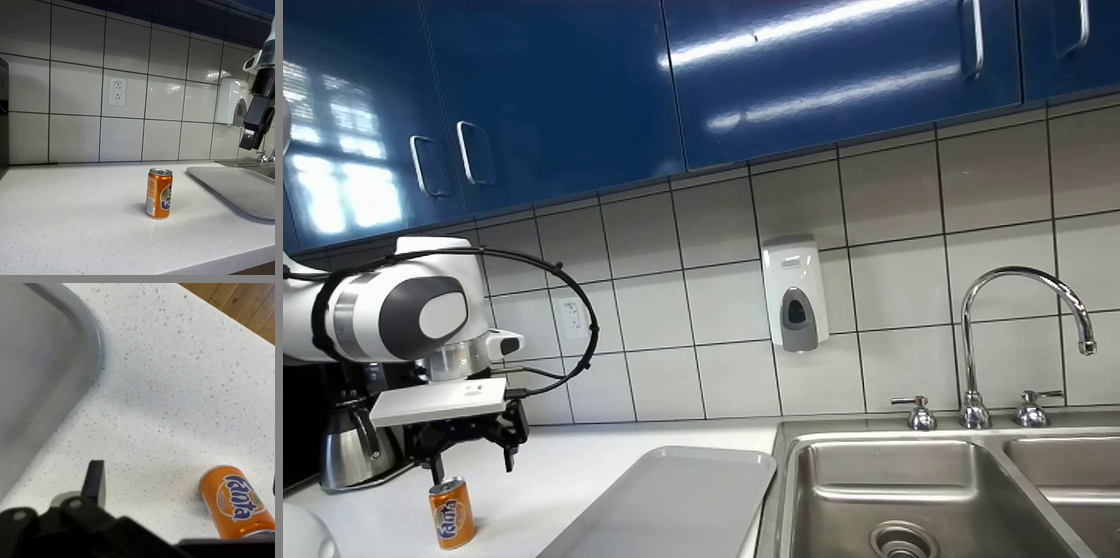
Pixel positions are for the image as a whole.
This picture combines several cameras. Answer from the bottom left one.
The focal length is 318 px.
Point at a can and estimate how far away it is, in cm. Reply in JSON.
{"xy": [235, 502], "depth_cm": 32.4}
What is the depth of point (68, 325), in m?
0.280
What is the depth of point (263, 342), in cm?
30.5
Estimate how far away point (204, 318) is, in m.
0.289
